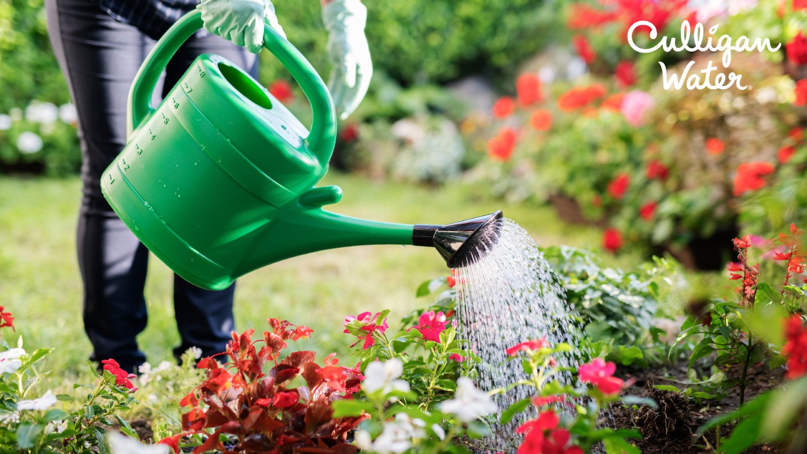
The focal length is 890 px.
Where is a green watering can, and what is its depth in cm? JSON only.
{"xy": [243, 172], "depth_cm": 121.0}
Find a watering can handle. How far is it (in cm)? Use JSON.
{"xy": [274, 45], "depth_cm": 122.1}
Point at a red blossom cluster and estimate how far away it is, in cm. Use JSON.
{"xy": [270, 397], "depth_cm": 114.4}
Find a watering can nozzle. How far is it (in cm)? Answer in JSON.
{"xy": [460, 238], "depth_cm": 120.9}
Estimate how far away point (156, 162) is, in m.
1.252
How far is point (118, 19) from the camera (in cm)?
151.1
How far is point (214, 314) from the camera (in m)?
1.700
